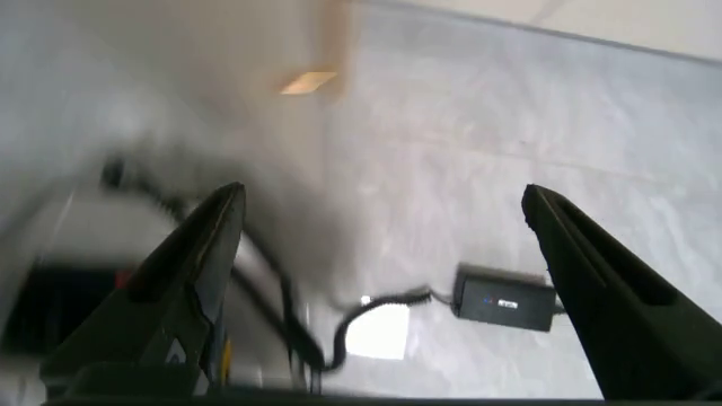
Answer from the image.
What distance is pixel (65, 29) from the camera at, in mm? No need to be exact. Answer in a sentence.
In camera coordinates, pixel (65, 29) has a depth of 767 mm.
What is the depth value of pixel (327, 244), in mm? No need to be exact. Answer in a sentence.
Measured from the camera, pixel (327, 244) is 760 mm away.
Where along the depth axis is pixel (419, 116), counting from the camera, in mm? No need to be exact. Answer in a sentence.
From the look of it, pixel (419, 116) is 786 mm from the camera.
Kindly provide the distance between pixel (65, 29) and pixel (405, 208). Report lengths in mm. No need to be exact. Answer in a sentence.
The 3D distance between pixel (65, 29) and pixel (405, 208) comes to 806 mm.
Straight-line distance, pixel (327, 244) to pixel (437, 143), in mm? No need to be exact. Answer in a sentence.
A straight line from pixel (327, 244) to pixel (437, 143) would be 313 mm long.
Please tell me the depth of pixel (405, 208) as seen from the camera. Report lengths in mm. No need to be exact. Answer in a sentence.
Along the camera's viewing axis, pixel (405, 208) is 772 mm out.
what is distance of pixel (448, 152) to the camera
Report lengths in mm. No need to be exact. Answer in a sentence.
The z-distance from the camera to pixel (448, 152) is 783 mm.
